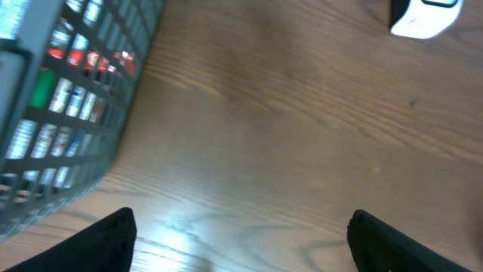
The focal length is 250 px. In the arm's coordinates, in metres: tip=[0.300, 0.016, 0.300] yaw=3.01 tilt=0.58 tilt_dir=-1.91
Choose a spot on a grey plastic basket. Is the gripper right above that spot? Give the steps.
Grey plastic basket: pixel (64, 115)
Spot straight below the gripper: (216, 177)
Error right in the picture ≈ -0.127 m
Error up in the picture ≈ 0.058 m
Picture right, in the arm's axes = (cos(yaw), sin(yaw)) = (cos(3.01), sin(3.01)) = (-0.991, 0.131)
Picture up, in the arm's axes = (-sin(yaw), cos(yaw)) = (-0.131, -0.991)
Move = error right × picture right + error up × picture up = -0.127 × (-0.991, 0.131) + 0.058 × (-0.131, -0.991) = (0.118, -0.074) m
Goal = tip + move = (0.300, 0.016) + (0.118, -0.074) = (0.418, -0.058) m
Distance to move = √(0.118² + (-0.074)²) = 0.139 m
Lined up (within 0.02 m)? 0.139 ≥ 0.02, so no
